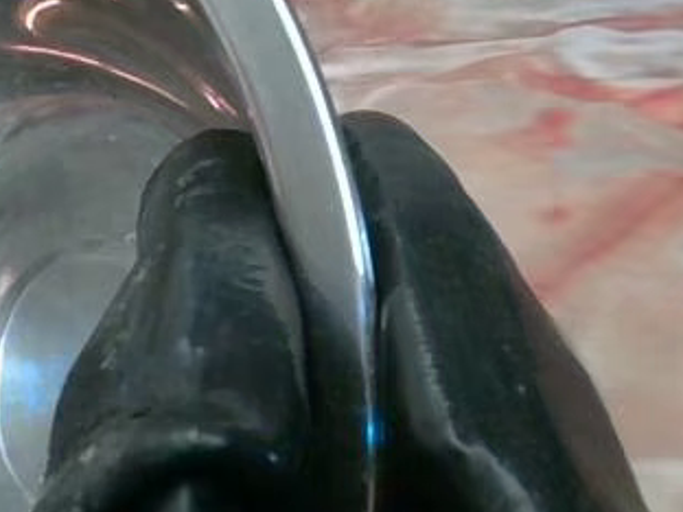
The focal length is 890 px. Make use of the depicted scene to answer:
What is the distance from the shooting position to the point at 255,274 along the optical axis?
6.1 cm

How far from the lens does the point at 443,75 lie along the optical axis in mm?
466

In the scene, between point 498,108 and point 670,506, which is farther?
point 498,108

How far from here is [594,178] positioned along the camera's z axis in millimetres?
363

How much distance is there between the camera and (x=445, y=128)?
41.4cm

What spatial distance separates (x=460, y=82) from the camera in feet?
1.50

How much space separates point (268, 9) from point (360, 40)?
46.8cm

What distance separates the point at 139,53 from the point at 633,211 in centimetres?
26.3

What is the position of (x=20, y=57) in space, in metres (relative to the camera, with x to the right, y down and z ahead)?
(-0.048, -0.029, 0.128)

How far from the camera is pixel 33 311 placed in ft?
0.44

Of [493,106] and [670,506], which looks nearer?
[670,506]

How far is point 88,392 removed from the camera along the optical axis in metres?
0.06

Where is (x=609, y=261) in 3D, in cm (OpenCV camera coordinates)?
(9.2, 0.2, 31.5)

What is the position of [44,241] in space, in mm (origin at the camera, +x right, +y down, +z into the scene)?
(-46, -2, 133)

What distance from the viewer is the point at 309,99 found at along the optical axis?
66mm

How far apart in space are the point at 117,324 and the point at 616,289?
0.860 feet

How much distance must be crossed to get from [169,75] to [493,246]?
2.41 inches

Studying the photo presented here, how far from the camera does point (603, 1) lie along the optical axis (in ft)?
1.76

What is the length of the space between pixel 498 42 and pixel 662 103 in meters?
0.11
